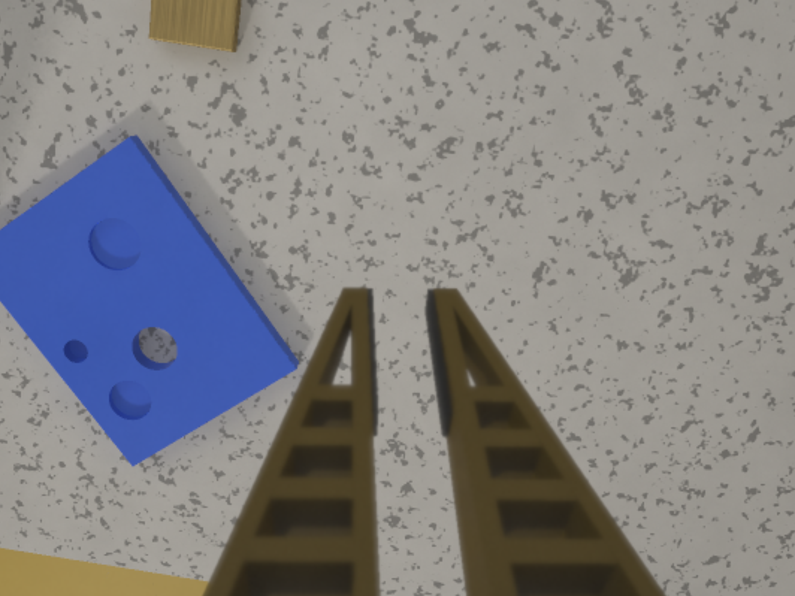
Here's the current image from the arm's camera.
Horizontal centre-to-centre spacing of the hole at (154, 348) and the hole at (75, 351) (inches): 1.9
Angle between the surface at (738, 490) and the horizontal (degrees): 0
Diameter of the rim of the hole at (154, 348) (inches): 1.1
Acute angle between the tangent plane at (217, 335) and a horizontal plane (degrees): 0
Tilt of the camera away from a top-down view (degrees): 19
